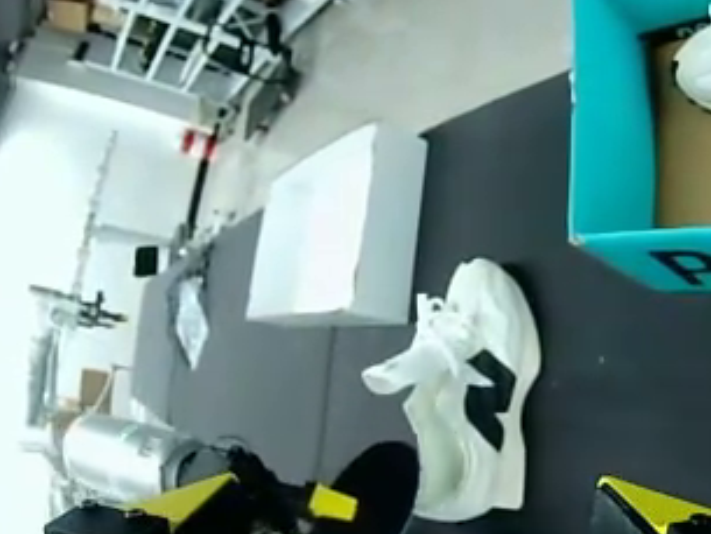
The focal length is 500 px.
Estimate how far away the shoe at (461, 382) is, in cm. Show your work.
Actual size ~ 24.9 cm
Opposite edges: (428, 297), (512, 508)
Size in the image = sqrt((512 - 428)**2 + (508 - 297)**2) = 227 px
Depth = focal length * actual size / size in the image = 500 * 24.9 / 227 = 54.8 cm
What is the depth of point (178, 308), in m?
1.56
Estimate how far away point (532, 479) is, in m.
0.51
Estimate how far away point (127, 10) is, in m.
3.15
